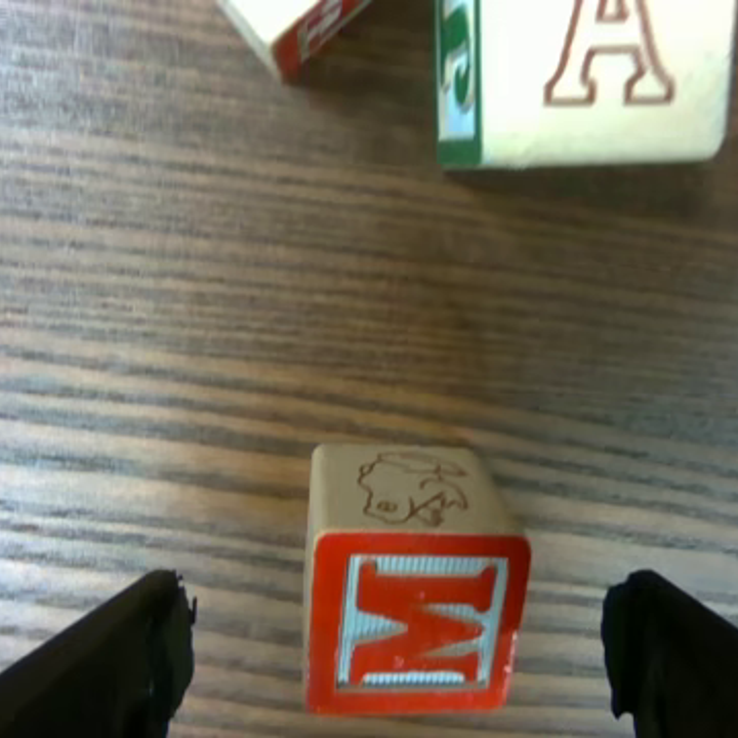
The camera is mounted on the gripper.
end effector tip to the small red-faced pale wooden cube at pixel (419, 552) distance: 13mm
